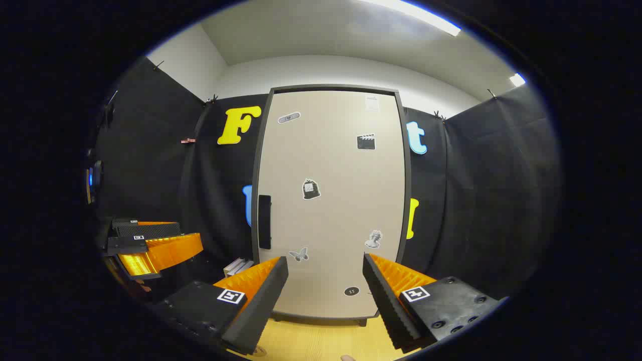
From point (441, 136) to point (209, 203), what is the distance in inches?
67.13

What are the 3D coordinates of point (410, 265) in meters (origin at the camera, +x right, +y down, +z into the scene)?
(0.644, 0.678, 0.907)

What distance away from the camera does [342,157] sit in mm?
357

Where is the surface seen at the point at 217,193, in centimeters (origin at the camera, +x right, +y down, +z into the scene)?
(-60.5, 6.1, 78.6)

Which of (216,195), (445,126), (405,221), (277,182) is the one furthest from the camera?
(445,126)

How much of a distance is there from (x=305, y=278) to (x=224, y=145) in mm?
926

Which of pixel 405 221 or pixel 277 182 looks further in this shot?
pixel 277 182

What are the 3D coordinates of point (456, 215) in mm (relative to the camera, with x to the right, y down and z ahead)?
(905, 235, 781)

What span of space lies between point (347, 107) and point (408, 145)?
0.189m

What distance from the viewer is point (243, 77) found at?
0.969 m

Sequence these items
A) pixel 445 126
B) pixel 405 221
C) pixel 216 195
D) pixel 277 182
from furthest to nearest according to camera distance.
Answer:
pixel 445 126, pixel 216 195, pixel 277 182, pixel 405 221

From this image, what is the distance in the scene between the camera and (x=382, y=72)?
42.35 inches

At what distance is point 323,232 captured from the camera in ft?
1.114

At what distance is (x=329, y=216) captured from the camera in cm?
34.3

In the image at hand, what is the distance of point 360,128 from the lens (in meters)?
0.359

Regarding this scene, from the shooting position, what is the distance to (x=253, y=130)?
2.803 ft

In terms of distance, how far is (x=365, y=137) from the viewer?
35.6 centimetres

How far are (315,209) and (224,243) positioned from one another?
75.9 centimetres

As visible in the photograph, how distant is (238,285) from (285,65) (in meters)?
1.591

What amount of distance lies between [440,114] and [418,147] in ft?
1.893

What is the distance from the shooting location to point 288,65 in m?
1.010

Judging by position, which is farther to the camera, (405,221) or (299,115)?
(299,115)
